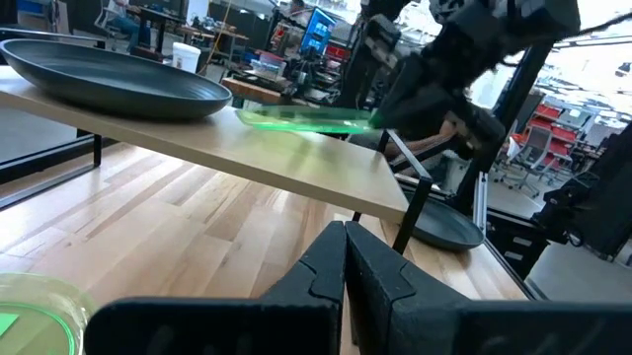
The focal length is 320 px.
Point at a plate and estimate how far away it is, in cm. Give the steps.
Pixel: (305, 117)
Opposite edges: (237, 116), (369, 122)
Apparent span = sqrt((369 - 237)^2 + (122 - 116)^2) = 132 px
Real span: about 14.5 cm
Distance = focal length * real span / apparent span = 320 * 14.5 / 132 = 35.2 cm
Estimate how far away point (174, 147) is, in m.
0.247
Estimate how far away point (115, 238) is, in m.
0.354
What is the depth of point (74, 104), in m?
0.259
